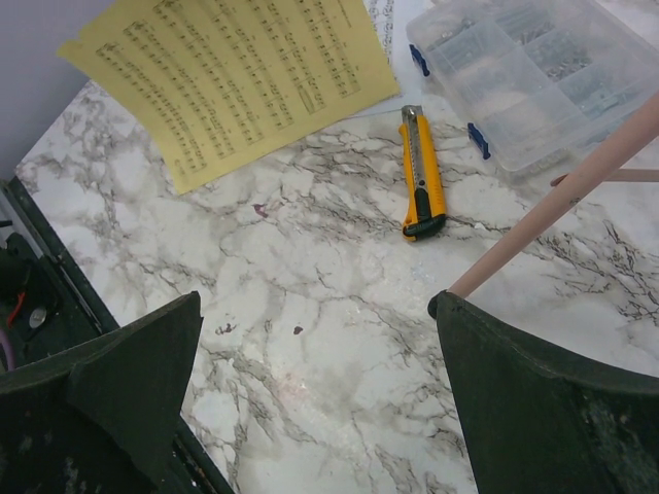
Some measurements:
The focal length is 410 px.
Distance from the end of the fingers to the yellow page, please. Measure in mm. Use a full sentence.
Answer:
The distance separating the yellow page from the fingertips is 380 mm.
